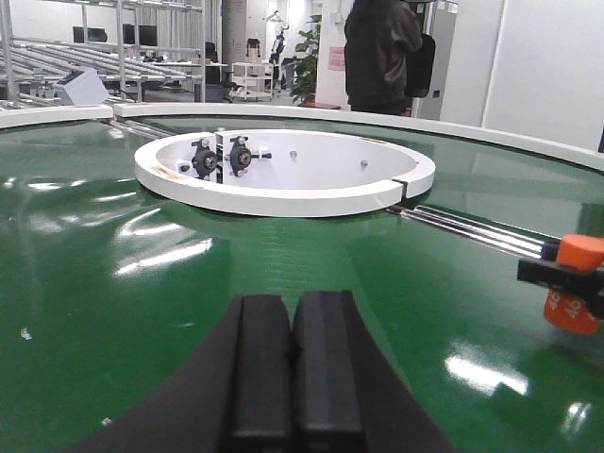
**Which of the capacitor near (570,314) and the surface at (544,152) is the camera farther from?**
surface at (544,152)

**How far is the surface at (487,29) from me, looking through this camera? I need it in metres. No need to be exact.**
3.13

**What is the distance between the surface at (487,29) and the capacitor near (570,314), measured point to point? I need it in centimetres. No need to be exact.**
318

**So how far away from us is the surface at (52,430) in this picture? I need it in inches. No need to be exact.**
12

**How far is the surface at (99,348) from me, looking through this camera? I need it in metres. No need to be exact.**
0.38

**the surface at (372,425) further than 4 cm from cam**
yes

